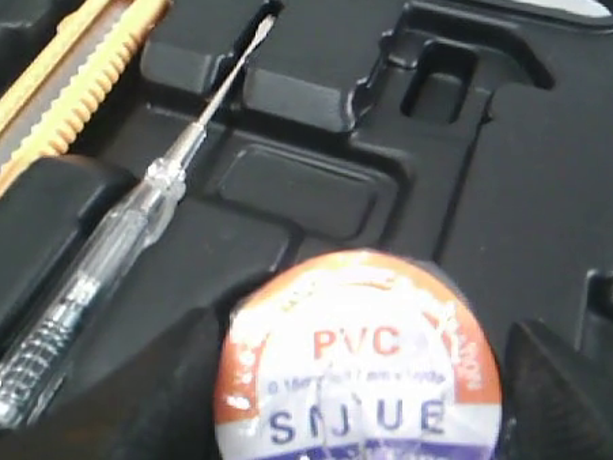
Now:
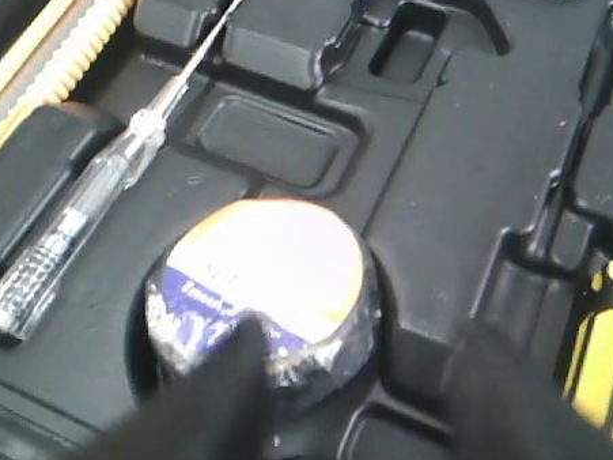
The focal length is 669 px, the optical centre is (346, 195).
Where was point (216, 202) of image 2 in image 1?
[257, 256]
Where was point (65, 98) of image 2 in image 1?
[65, 151]
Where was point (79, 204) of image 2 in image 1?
[92, 268]
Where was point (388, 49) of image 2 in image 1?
[416, 91]
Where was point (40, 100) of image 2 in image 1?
[36, 153]
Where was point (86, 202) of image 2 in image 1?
[100, 264]
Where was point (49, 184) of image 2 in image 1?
[54, 246]
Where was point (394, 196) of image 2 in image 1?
[458, 242]
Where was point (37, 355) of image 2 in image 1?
hidden
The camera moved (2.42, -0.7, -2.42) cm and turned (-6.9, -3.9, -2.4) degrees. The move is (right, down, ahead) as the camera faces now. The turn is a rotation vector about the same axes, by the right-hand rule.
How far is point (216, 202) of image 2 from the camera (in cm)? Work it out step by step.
Same point in image 1: (257, 256)
Lens distortion: small
Corrected for the turn = (257, 256) rotated by (6.9, 3.9, 2.4) degrees = (302, 172)
Parallax in x = 302 - 216 = 86 px
Pixels from centre = 302 - 346 = -44 px
Depth = (focal length * move right - pixels from centre * move ahead) / parallax = (669 * 2.42 - (-44) * (-2.42)) / 86 = (1618.98 - 106.48) / 86 = 1512.5 / 86 = 17.6 cm
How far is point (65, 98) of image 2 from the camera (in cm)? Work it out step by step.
Same point in image 1: (65, 151)
Lens distortion: small
Corrected for the turn = (65, 151) rotated by (6.9, 3.9, 2.4) degrees = (117, 60)
Parallax in x = 117 - 65 = 52 px
Pixels from centre = 117 - 346 = -229 px
Depth = (focal length * move right - pixels from centre * move ahead) / parallax = (669 * 2.42 - (-229) * (-2.42)) / 52 = (1618.98 - 554.18) / 52 = 1064.8 / 52 = 20.5 cm
